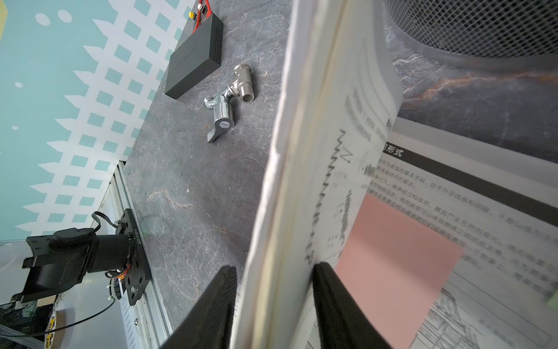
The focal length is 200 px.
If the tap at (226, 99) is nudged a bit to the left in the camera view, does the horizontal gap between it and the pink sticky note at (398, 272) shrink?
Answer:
no
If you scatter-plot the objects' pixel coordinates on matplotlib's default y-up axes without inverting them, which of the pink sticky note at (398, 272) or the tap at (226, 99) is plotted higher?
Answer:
the pink sticky note
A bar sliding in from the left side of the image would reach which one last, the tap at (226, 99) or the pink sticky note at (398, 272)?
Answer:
the pink sticky note
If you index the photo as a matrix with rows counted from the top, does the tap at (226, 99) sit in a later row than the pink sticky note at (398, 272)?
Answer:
no
